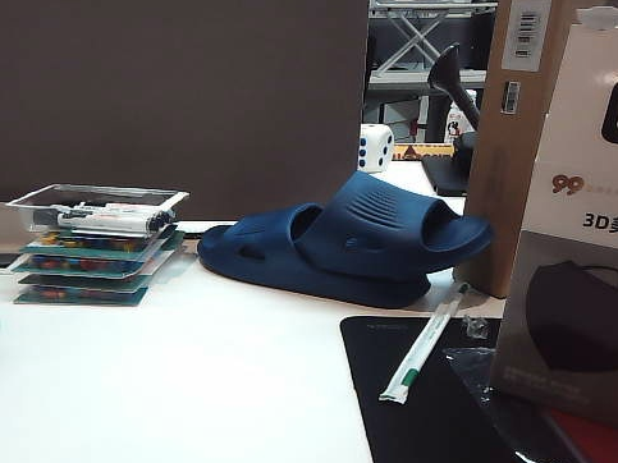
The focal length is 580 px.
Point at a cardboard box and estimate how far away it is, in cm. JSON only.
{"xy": [575, 342], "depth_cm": 38.8}
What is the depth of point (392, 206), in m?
0.577
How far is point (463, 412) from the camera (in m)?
0.418
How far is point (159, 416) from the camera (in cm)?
42.1
